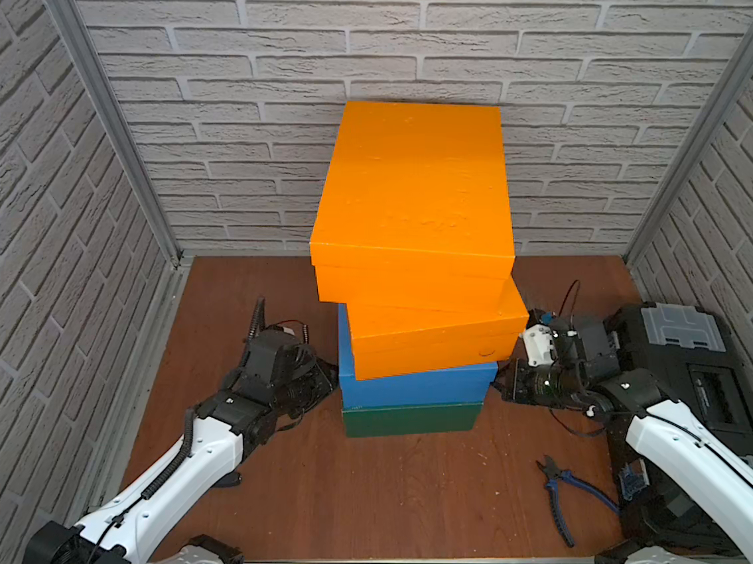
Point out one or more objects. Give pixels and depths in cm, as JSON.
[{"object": "blue handled pliers", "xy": [554, 474], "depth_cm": 87.2}]
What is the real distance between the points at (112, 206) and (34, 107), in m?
0.258
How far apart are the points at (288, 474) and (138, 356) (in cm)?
47.1
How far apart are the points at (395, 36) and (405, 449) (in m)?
0.758
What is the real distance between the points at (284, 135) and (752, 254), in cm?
92.8
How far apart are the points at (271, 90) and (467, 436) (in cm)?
77.8
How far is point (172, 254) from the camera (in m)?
1.240
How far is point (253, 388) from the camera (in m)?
0.638
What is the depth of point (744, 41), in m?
0.857
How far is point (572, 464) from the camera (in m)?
0.897
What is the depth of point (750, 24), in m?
0.843
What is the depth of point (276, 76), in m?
0.918
